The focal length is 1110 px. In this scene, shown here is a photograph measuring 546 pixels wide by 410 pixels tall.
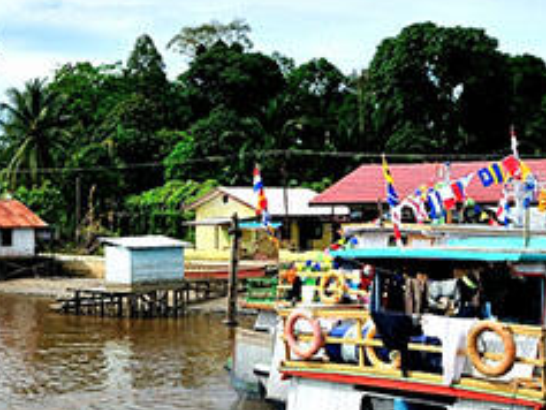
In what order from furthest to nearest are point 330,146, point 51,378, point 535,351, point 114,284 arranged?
1. point 330,146
2. point 114,284
3. point 51,378
4. point 535,351

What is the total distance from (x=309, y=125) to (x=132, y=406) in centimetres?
4631

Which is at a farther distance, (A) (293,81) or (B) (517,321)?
(A) (293,81)

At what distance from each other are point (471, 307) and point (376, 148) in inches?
2094

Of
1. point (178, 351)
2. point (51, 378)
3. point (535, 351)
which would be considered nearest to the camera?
point (535, 351)

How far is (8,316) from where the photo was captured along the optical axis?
41.8 metres

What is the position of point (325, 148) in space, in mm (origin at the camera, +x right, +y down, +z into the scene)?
(3147, -3501, 69700)

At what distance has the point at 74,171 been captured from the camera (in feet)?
221

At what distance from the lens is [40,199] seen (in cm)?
6442

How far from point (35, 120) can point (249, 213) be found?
52.8 ft

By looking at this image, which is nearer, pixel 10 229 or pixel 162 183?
pixel 10 229

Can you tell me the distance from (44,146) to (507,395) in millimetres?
57325

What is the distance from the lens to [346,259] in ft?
45.4

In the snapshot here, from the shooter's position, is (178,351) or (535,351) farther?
(178,351)

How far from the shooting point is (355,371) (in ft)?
43.7

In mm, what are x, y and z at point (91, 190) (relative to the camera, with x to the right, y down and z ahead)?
(-11218, -899, 67656)

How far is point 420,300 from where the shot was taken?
16.1 metres

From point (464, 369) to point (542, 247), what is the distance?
2.23 metres

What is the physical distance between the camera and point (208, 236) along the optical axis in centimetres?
6209

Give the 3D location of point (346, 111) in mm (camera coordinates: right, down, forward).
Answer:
(4483, -5865, 70838)

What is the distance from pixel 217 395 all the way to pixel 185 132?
46459 millimetres

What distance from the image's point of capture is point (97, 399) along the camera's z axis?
25.8 metres

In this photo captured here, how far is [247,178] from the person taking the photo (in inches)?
2622
